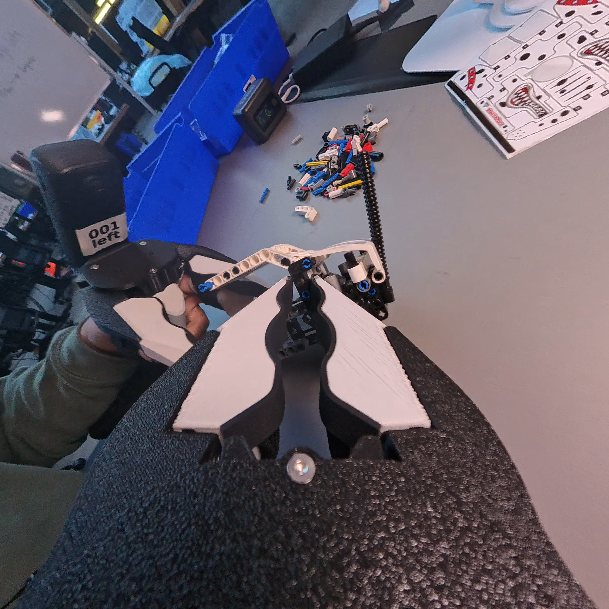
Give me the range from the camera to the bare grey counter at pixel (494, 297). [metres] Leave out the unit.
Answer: 0.164
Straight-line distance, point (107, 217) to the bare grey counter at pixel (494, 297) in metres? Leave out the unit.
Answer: 0.280
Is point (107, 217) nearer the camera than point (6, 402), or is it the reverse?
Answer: point (107, 217)
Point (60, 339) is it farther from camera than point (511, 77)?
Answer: yes
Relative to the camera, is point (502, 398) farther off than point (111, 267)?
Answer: no
